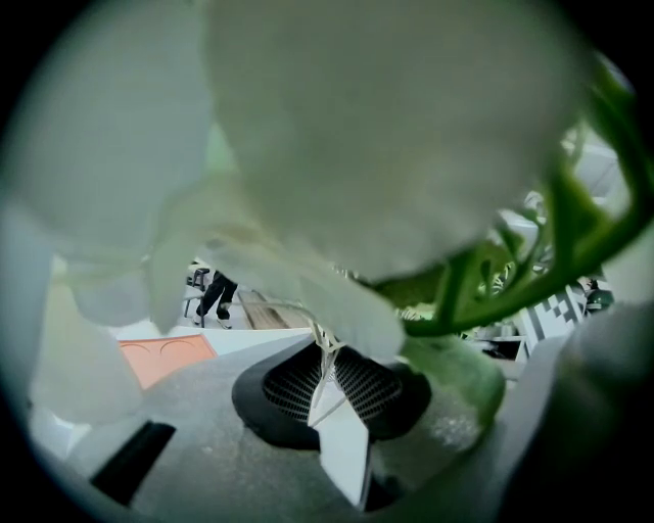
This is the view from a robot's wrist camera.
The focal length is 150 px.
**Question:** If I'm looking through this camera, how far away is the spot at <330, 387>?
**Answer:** 31.6 centimeters

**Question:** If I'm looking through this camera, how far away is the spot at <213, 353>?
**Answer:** 26.0 centimeters

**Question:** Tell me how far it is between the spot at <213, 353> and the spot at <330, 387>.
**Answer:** 28.5 centimeters

